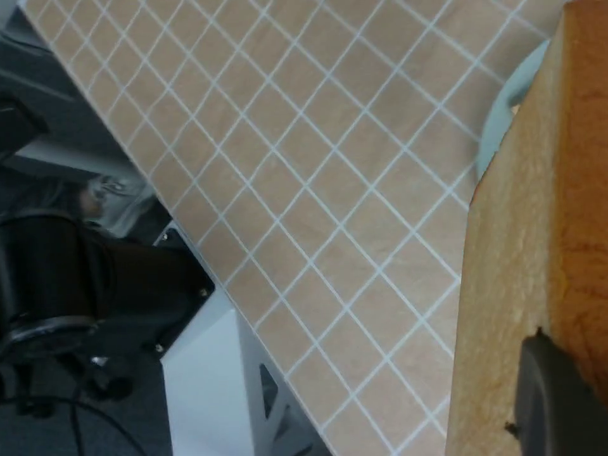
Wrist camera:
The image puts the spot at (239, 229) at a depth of 52 cm.
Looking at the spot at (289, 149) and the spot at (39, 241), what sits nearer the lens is the spot at (39, 241).
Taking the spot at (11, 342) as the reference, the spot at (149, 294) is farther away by 9 cm.
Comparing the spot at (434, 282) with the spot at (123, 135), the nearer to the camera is the spot at (434, 282).
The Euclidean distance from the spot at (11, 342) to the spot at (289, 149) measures 25 cm.
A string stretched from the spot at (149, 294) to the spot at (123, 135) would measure 23 cm.
